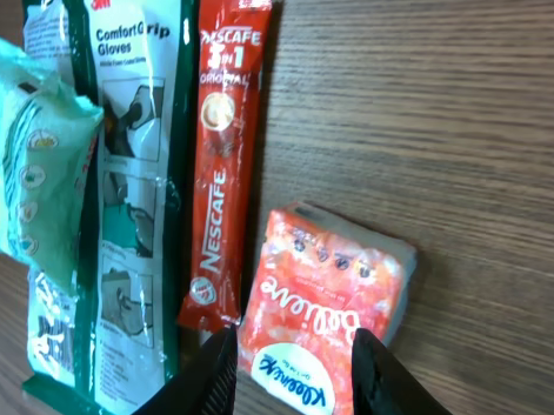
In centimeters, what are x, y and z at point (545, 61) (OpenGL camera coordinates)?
(8.5, 4.6, -11.6)

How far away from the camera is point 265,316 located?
0.150 meters

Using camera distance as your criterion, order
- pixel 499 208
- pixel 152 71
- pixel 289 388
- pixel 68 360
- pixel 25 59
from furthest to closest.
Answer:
1. pixel 68 360
2. pixel 25 59
3. pixel 152 71
4. pixel 289 388
5. pixel 499 208

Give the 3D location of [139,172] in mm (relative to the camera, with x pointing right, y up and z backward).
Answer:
(-66, 17, -187)

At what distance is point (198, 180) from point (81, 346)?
0.140m

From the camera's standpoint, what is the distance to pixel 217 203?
17.4cm

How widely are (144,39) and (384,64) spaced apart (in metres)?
0.111

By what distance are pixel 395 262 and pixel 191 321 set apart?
0.111 meters

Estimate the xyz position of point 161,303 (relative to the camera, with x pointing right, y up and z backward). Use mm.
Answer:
(-57, -48, -193)

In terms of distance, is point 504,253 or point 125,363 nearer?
point 504,253

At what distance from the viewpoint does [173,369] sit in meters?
0.203

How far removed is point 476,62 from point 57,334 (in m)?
0.278

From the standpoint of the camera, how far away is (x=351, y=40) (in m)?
0.146

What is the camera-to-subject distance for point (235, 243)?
17.4 cm

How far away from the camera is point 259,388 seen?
0.189 meters

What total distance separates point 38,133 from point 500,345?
0.682ft

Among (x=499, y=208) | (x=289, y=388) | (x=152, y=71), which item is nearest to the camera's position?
(x=499, y=208)

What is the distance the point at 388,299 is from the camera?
124 mm

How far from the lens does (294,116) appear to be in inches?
6.38

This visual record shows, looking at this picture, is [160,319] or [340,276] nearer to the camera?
[340,276]

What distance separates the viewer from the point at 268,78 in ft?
0.545

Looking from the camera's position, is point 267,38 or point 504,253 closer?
point 504,253

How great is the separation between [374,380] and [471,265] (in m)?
0.083
